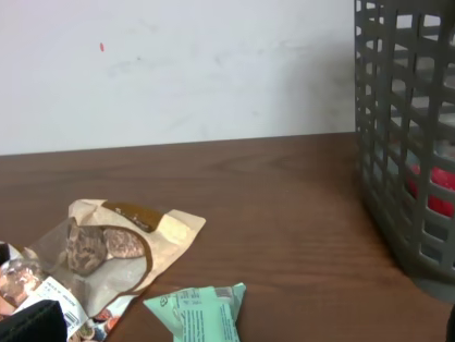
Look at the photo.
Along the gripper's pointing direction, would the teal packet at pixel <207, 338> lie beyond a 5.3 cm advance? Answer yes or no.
Yes

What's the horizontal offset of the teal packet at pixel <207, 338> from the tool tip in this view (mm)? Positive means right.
-16

